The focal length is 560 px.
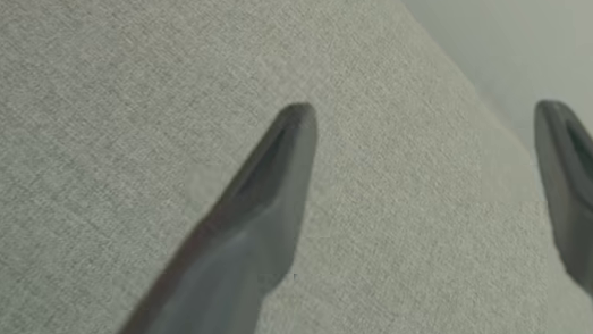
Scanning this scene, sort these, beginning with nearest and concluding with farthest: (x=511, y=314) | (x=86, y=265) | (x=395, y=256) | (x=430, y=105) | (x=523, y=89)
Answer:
(x=86, y=265)
(x=395, y=256)
(x=511, y=314)
(x=430, y=105)
(x=523, y=89)

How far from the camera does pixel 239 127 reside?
0.834 ft

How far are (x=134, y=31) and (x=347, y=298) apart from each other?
146 mm

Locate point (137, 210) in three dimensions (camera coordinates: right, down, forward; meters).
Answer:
(-0.055, 0.014, 0.213)

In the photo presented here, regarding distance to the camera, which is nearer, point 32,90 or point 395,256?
point 32,90

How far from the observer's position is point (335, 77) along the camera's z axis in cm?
31.0

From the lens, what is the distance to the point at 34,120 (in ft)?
0.66

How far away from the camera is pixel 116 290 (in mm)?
201

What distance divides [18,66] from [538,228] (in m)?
0.35

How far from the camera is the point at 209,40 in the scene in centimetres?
26.1

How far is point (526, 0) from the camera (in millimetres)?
593

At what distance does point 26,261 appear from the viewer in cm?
18.8

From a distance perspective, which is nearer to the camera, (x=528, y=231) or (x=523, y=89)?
(x=528, y=231)

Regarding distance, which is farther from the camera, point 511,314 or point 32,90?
point 511,314

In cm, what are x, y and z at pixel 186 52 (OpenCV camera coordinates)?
(-4.7, -5.1, 25.1)

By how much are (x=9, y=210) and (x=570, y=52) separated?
60.7 cm

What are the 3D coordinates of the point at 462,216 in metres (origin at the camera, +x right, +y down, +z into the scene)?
(0.102, 0.031, 0.339)

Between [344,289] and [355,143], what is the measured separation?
79 mm

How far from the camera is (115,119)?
8.65 inches

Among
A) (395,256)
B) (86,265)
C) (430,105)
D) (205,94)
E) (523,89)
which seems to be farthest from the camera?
(523,89)

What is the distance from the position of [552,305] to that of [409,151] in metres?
0.16

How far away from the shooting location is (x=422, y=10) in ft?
2.15

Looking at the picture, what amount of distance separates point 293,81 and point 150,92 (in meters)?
0.08
